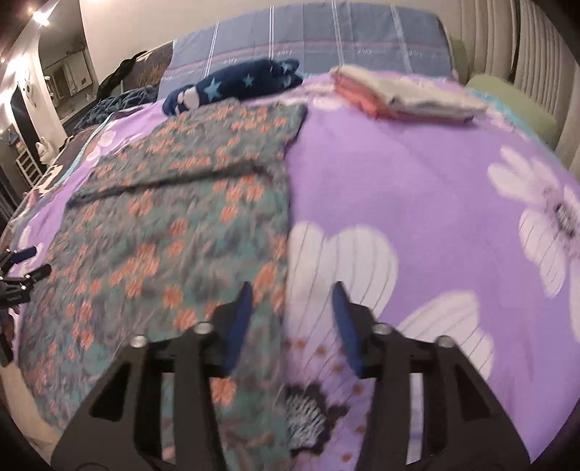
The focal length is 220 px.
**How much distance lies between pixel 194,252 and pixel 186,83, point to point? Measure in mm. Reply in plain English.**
Straight-line distance, pixel 194,252 to pixel 186,83: 1062 millimeters.

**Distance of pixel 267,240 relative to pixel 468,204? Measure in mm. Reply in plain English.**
Straight-line distance, pixel 468,204 to pixel 267,240: 169 millimeters.

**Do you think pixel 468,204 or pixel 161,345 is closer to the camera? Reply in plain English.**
Pixel 468,204 and pixel 161,345 differ in depth, and the closer of them is pixel 161,345.

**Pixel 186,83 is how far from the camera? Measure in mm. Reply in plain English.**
Pixel 186,83 sits 816 millimeters from the camera.

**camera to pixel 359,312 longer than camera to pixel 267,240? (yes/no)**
no

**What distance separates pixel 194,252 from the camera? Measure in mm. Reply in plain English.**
The depth of pixel 194,252 is 170 millimeters.

